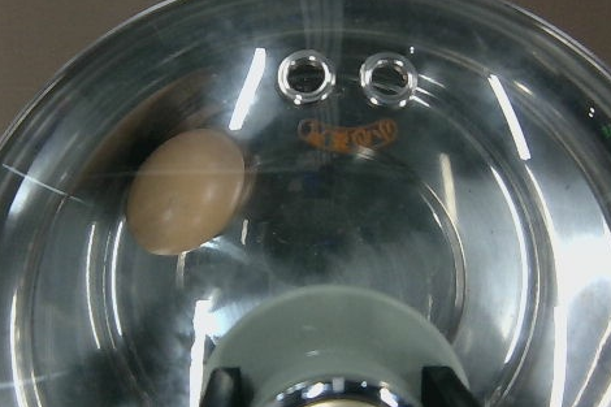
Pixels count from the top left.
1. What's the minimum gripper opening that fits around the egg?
Maybe 2.2 inches.
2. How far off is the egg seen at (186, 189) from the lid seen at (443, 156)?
Close to 4.2 inches.
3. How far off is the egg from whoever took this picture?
9.7 inches.
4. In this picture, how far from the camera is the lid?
I'd estimate 9.7 inches.
